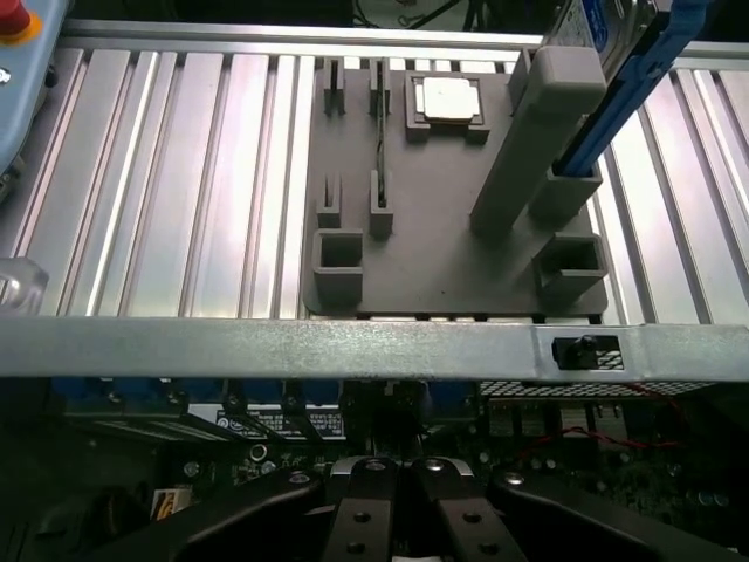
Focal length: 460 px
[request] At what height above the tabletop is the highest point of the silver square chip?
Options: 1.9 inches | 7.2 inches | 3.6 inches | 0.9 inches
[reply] 0.9 inches
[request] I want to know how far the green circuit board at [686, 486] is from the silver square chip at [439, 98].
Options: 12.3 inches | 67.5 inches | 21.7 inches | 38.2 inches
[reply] 12.3 inches
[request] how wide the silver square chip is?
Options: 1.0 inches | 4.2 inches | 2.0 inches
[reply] 2.0 inches
